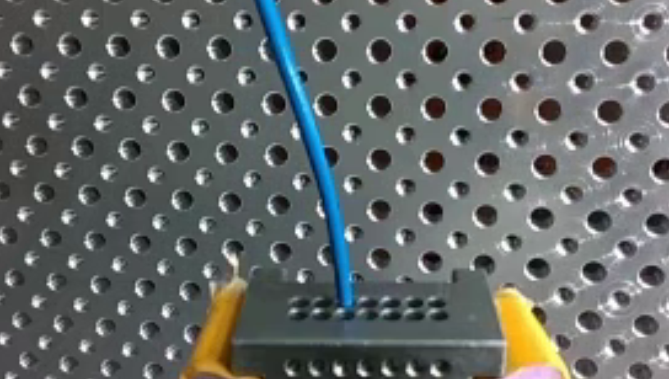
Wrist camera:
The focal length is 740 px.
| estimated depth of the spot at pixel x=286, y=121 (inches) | 11.1 |
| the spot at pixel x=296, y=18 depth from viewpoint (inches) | 10.7 |
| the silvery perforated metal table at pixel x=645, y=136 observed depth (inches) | 10.1 |
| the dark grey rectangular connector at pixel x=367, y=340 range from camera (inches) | 4.2 |
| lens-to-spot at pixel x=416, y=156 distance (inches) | 10.8 |
